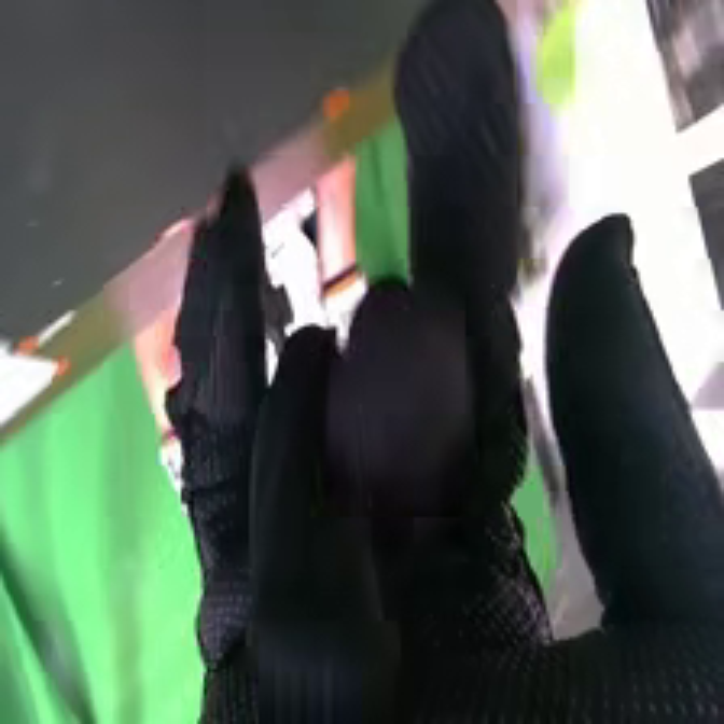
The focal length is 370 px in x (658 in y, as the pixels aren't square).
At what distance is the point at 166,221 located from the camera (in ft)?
0.86

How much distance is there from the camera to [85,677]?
0.95 metres

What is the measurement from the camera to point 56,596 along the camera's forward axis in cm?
93.6

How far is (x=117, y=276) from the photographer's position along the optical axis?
276 mm

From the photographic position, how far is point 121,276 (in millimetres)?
279

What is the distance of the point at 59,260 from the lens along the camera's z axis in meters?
0.21

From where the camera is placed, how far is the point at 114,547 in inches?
36.43

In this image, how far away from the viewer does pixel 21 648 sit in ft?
3.07
